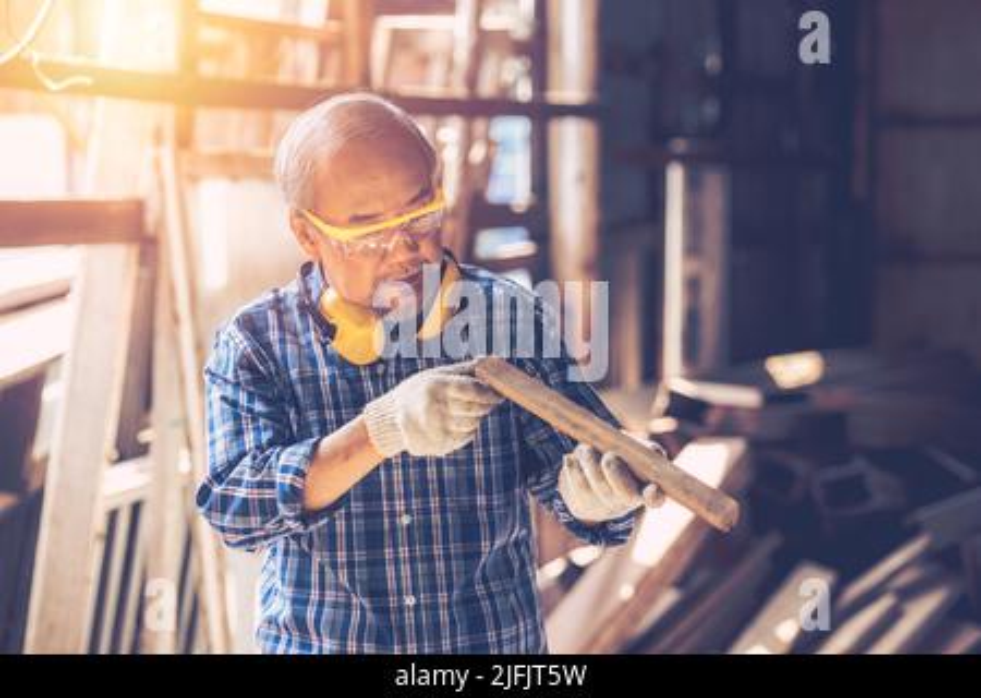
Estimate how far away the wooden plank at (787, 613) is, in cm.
390.6
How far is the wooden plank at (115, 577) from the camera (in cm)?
325.0
